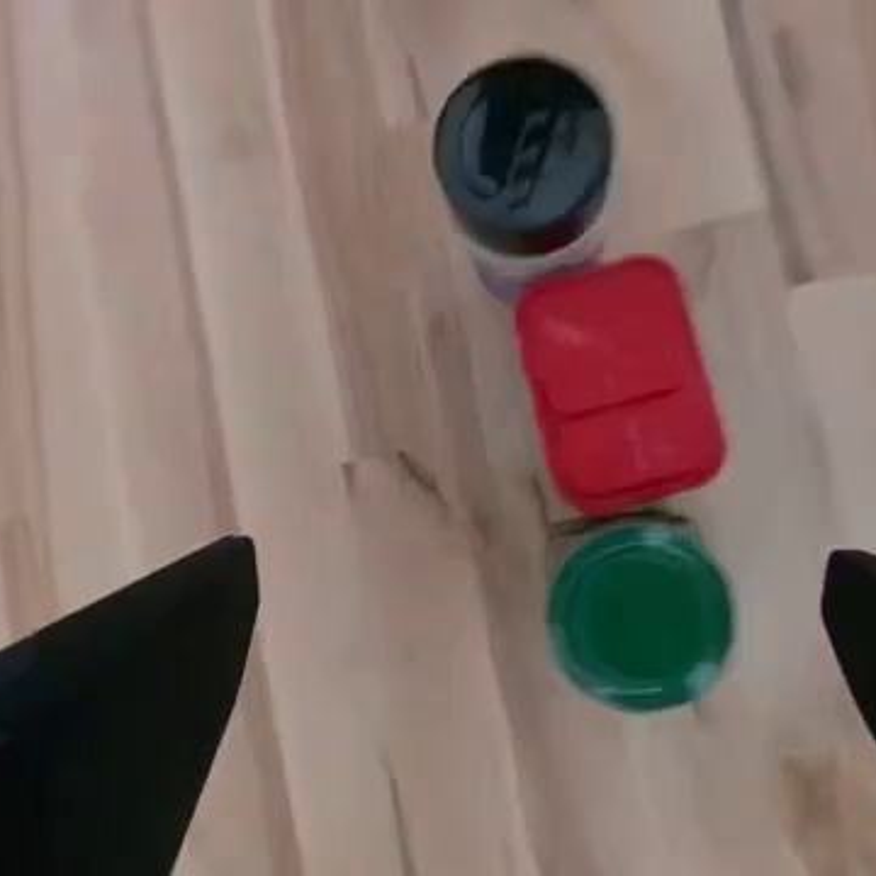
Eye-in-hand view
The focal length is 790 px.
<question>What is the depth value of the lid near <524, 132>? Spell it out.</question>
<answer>one hundred eighty-eight millimetres</answer>
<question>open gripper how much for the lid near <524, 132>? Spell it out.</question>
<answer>forty-three millimetres</answer>
